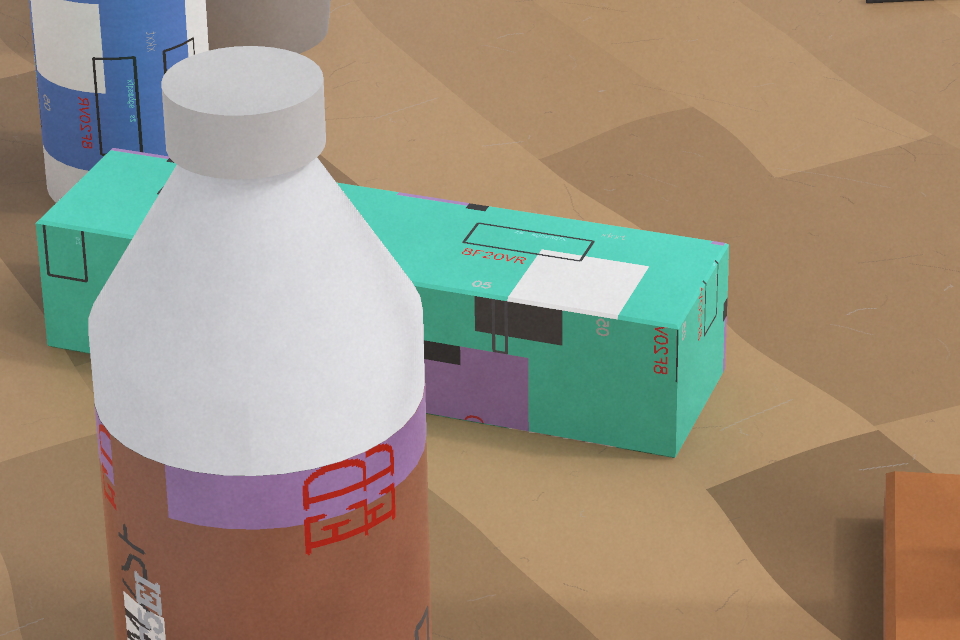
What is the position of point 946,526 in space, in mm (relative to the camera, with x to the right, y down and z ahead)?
(107, 48, 697)

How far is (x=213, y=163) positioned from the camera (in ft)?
1.818

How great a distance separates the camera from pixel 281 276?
1.836 ft

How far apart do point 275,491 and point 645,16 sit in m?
0.444

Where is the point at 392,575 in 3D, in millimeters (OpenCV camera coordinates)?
(-17, 50, 593)

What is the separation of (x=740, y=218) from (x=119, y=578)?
1.019 ft

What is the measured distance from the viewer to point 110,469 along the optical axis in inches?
23.05

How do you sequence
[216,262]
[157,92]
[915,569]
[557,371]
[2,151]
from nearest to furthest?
1. [216,262]
2. [915,569]
3. [557,371]
4. [157,92]
5. [2,151]

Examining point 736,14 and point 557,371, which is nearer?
point 557,371

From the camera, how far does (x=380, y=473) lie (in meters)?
0.579

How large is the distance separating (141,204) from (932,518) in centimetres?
22.6

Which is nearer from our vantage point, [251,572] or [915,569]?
[251,572]

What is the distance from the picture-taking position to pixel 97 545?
72.2 centimetres

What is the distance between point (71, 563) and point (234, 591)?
14.4cm

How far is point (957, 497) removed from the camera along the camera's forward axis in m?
0.708

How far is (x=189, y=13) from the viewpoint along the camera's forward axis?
0.846 m

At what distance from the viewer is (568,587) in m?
0.704
